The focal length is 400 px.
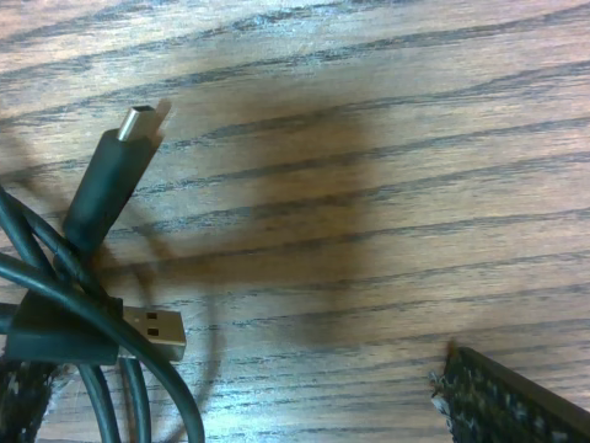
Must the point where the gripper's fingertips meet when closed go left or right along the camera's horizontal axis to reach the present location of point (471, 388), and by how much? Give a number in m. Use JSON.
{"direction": "right", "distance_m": 0.047}

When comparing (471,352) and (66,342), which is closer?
(66,342)

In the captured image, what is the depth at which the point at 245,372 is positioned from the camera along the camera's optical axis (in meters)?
0.099

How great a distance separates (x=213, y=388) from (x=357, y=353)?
1.45 inches

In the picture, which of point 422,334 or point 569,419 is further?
point 422,334

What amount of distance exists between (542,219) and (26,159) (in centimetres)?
11.6

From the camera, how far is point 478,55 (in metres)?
0.086

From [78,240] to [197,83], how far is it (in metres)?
0.042

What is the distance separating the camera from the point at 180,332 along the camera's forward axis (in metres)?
0.084

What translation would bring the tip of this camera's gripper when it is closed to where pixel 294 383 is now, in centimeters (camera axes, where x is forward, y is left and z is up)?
(0.6, -1.0, -0.6)

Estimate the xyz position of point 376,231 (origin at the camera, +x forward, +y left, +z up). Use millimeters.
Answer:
(93, -18, -2)

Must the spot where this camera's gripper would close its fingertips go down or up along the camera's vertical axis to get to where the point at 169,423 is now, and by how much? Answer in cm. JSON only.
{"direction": "down", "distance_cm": 1.8}

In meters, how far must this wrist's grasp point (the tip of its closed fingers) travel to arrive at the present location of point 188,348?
0.016

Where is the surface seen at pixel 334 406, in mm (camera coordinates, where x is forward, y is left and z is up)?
(103, -10, -47)

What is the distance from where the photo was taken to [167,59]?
81mm

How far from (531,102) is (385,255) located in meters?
0.044

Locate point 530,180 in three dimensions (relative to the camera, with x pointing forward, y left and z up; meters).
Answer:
(0.093, -0.051, 0.009)

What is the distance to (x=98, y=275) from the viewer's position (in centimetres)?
9.0

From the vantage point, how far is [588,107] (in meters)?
0.090

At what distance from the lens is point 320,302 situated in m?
0.096

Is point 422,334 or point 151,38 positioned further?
point 422,334

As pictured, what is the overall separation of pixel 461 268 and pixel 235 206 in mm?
54

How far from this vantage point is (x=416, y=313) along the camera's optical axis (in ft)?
0.322

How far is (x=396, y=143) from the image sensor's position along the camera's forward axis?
0.290 feet
